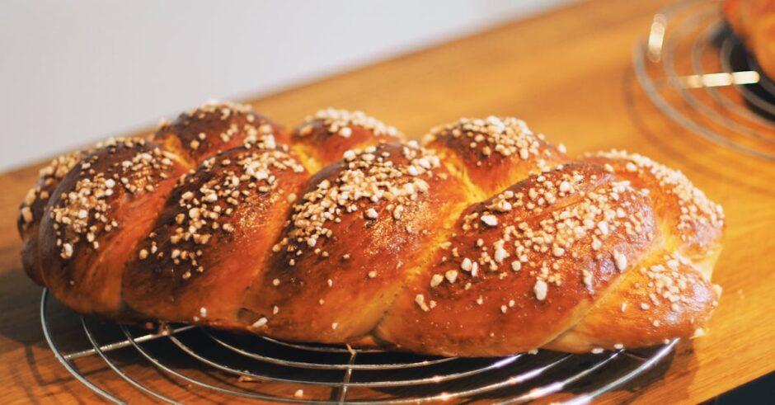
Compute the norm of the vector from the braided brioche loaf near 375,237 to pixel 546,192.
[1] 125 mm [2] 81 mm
[2]
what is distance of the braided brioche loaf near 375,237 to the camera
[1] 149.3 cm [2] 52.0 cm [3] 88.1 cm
[2]
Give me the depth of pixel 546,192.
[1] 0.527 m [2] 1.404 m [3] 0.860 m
[1]
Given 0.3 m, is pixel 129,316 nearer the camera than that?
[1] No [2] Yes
[1]
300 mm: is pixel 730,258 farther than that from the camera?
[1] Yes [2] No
[1]
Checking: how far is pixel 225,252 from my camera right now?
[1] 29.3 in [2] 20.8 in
[2]
